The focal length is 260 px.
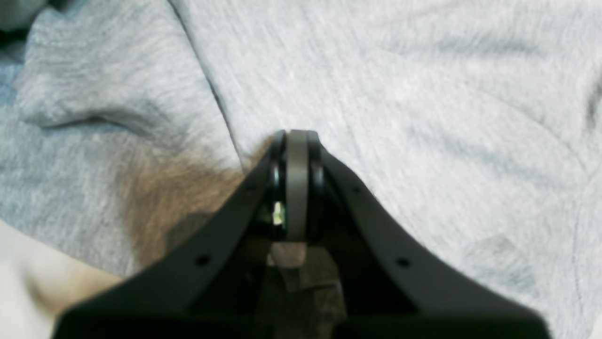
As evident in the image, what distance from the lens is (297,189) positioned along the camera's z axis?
0.09m

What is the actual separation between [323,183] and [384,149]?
44mm

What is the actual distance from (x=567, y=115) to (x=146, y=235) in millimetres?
208

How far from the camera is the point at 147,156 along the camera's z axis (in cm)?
11.3

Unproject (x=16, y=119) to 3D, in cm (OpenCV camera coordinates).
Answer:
(-12.1, -2.1, 10.7)

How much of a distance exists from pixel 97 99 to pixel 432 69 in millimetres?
150

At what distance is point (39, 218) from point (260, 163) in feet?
0.33

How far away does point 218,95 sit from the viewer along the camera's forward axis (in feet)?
0.37

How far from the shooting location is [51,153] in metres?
0.11

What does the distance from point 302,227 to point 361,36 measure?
0.300ft

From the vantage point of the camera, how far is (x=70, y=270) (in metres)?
0.11

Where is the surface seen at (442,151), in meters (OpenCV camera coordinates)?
(0.067, -0.008, 0.122)

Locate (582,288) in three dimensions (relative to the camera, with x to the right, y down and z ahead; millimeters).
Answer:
(139, 59, 124)

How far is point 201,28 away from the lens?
0.11 metres

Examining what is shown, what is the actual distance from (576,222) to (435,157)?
8.0cm

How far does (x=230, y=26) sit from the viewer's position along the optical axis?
0.11 meters

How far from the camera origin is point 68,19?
10.9 cm

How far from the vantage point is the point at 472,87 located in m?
0.12
